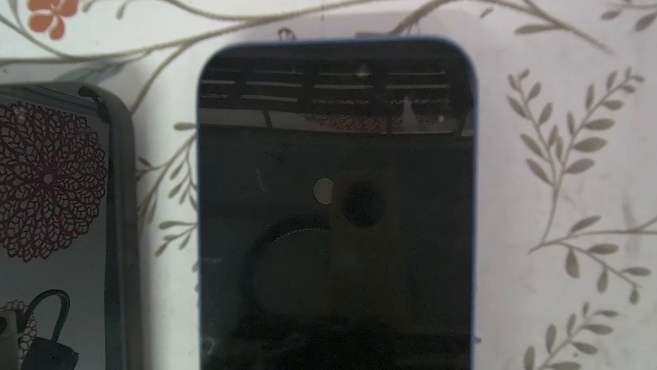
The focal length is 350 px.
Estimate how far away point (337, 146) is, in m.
0.087
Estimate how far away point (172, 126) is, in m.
0.100
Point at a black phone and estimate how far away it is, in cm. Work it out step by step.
Pixel: (336, 129)
Edges: (200, 288), (472, 285)
Size in the image = √((472 - 200)² + (288 - 285)²) = 272 px
Real size ≈ 6.9 cm
Distance from the camera = focal length × real size / size in the image = 350 × 6.9 / 272 = 8.9 cm
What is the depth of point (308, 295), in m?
0.088
